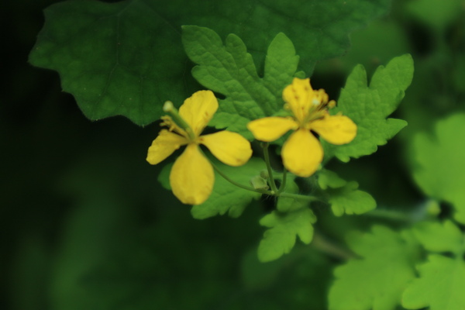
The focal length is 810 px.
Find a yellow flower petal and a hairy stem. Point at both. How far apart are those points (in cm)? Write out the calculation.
Yellow flower petal: pixel (191, 177), depth: about 14.1 cm
Hairy stem: pixel (239, 184), depth: about 16.2 cm
Gap across the image: about 0.9 cm
Depth gap = 16.2 - 14.1 = 2.1 cm
Straight-line distance = sqrt(gap across the image^2 + depth gap^2) = sqrt(0.9^2 + 2.1^2) = 2.3 cm
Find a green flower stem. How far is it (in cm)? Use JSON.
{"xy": [265, 191], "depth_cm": 15.3}
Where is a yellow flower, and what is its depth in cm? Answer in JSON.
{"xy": [192, 158], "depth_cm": 14.3}
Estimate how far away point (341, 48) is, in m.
0.176
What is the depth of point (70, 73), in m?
0.177
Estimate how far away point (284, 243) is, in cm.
16.0
